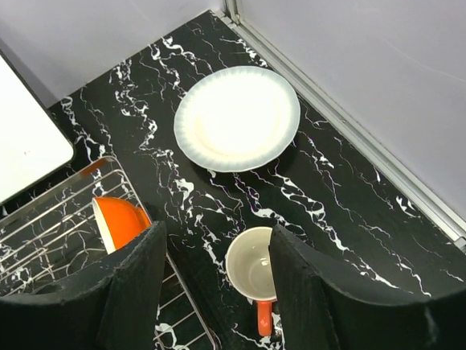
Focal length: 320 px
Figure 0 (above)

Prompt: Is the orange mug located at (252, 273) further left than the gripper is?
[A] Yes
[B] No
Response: B

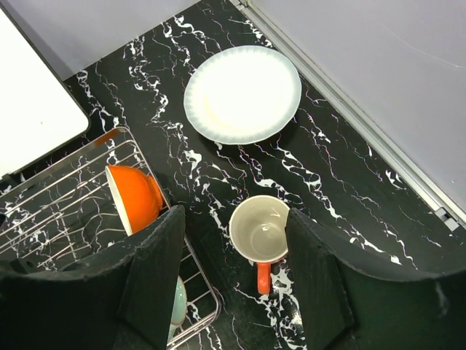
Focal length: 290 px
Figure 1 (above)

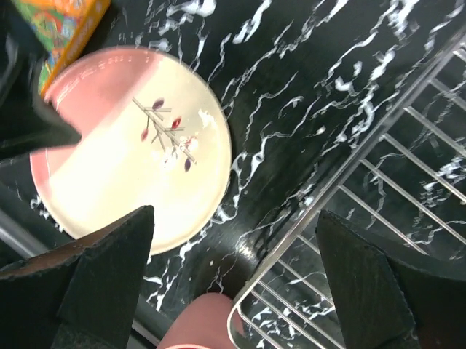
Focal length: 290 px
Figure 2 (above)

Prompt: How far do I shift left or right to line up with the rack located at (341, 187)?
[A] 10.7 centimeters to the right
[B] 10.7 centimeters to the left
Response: A

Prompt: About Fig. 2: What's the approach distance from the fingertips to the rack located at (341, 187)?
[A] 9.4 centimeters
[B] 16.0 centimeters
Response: A

